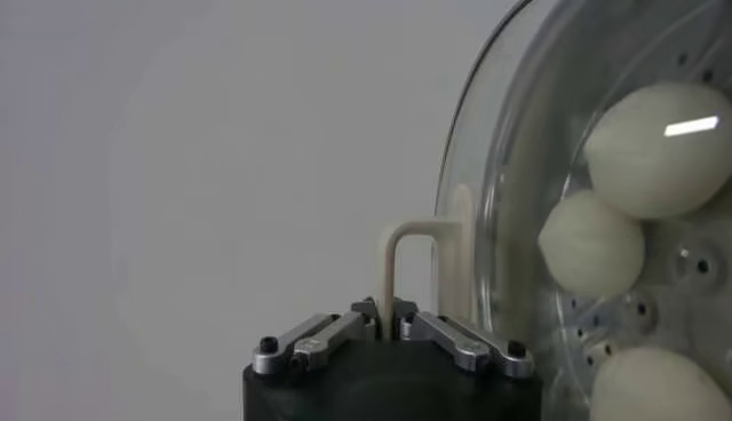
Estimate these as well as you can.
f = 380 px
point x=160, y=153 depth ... 52.0 centimeters
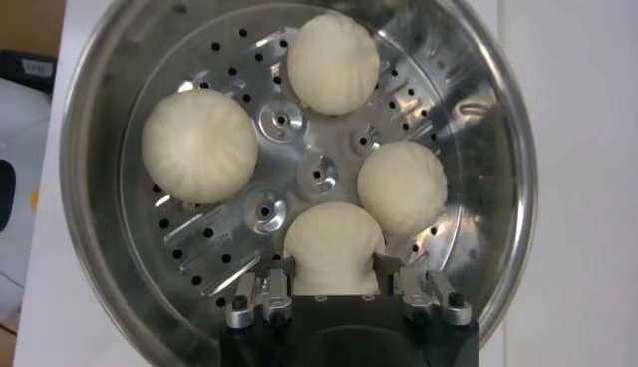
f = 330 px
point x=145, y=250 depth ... 21.3 centimeters
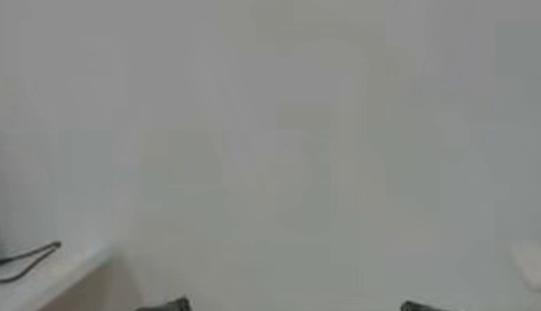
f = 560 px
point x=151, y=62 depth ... 71.4 centimeters
